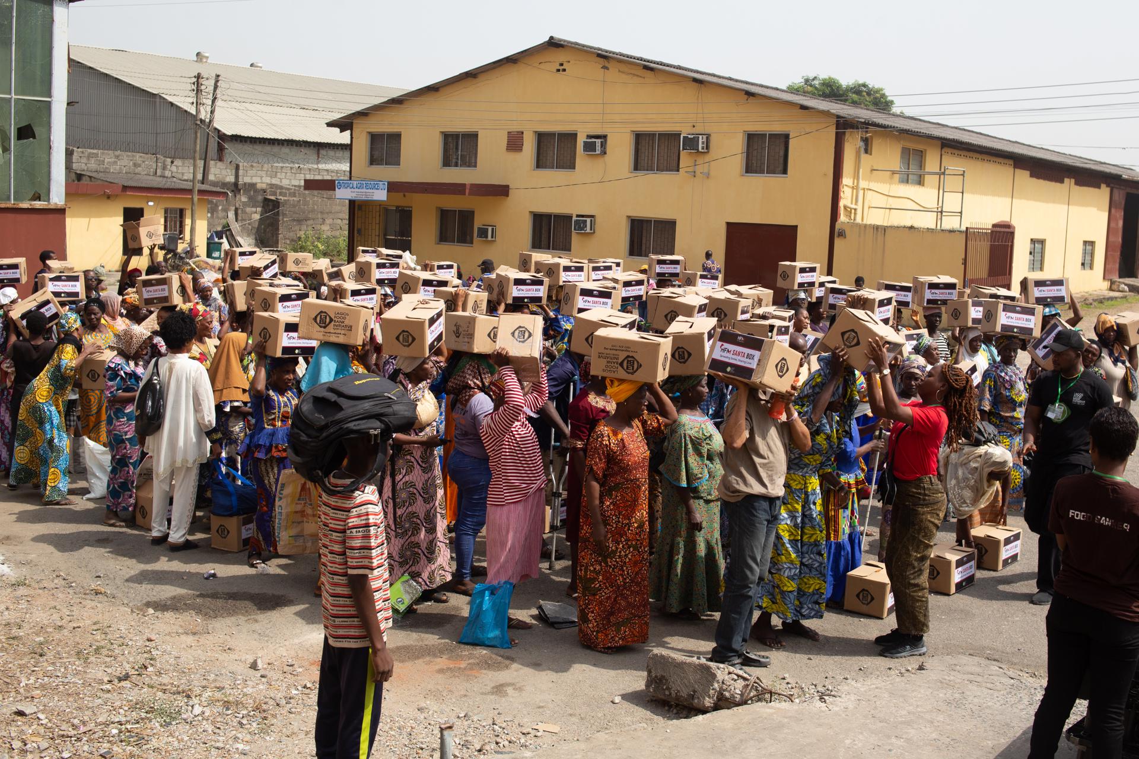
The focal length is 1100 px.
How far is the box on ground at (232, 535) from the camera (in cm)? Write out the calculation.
Opposite edges: (210, 527), (254, 527)
Real size: about 33.7 cm
Size in pixels = 254 - 210 = 44 px
Depth = focal length * real size / size in pixels = 1100 * 33.7 / 44 = 842.5 cm
